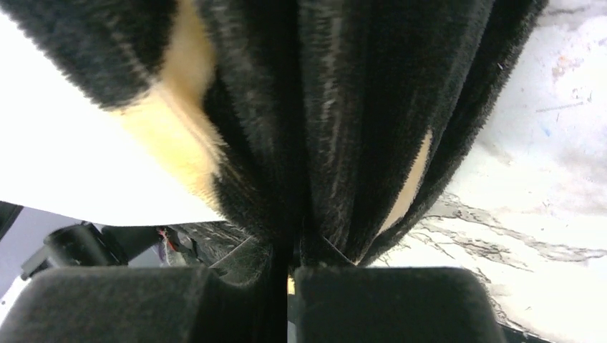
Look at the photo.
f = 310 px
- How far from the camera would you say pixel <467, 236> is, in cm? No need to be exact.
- roughly 20 centimeters
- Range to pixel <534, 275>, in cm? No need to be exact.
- roughly 19 centimeters
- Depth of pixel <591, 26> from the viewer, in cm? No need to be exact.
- roughly 13 centimeters
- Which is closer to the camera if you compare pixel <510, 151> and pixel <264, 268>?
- pixel <264, 268>
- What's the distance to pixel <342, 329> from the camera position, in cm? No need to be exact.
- roughly 3 centimeters
